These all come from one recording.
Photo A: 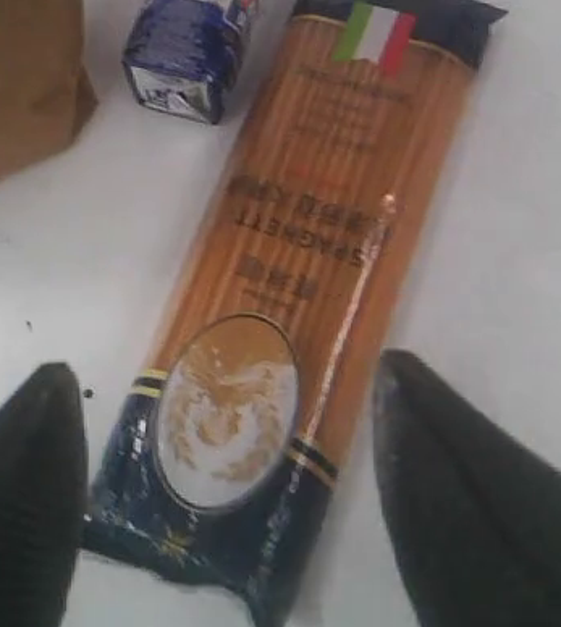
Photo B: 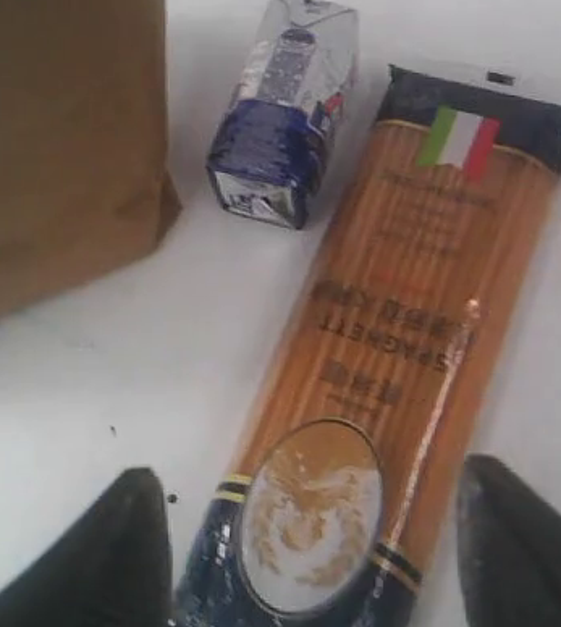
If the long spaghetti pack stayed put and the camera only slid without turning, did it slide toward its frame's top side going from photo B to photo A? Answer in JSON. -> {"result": "no"}
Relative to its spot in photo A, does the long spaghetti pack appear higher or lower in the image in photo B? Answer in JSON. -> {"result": "lower"}
